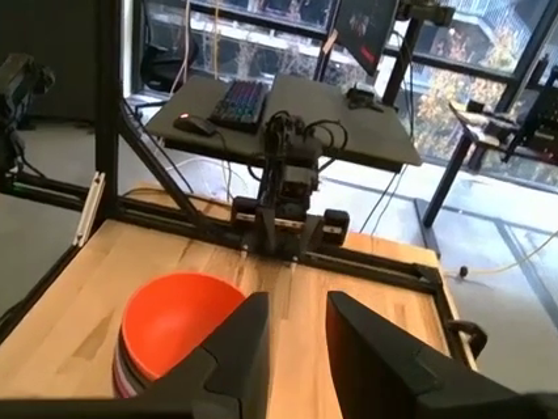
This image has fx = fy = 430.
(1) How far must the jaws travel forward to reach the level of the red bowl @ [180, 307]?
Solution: 33.4 centimetres or so.
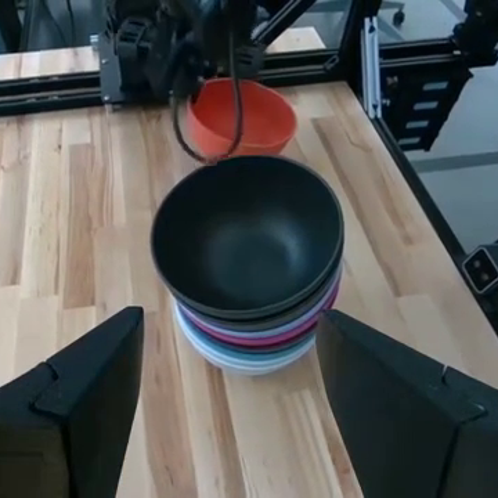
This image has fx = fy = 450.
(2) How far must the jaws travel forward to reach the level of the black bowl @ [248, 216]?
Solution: 29.2 centimetres or so.
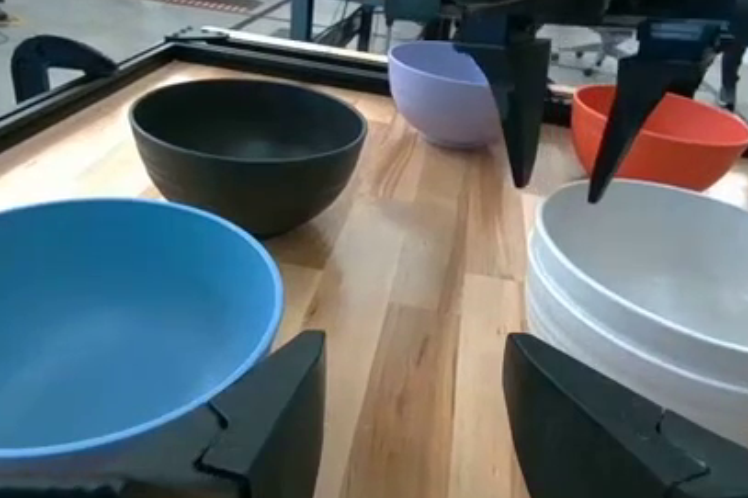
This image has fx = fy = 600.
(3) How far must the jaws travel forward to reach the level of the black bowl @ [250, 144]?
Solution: 34.6 centimetres or so.
